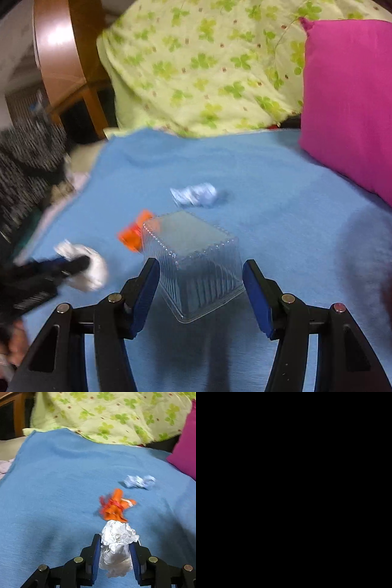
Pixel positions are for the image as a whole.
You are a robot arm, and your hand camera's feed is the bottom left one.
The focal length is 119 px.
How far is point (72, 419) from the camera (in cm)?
54.8
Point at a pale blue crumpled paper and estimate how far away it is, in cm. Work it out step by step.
Position in the image: (140, 482)
Endpoints: (123, 482), (155, 482)
Span in the image = 155 - 123 = 32 px
Physical span ≈ 8.1 cm
Depth = focal length * physical span / span in the image = 119 * 8.1 / 32 = 30.1 cm
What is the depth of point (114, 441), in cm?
65.3
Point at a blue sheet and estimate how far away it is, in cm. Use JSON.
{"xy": [52, 494], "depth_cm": 25.1}
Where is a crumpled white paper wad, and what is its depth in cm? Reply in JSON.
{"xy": [117, 544], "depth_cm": 10.4}
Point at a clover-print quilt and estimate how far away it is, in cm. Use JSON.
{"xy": [114, 405], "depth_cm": 61.2}
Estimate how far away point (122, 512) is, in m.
0.223
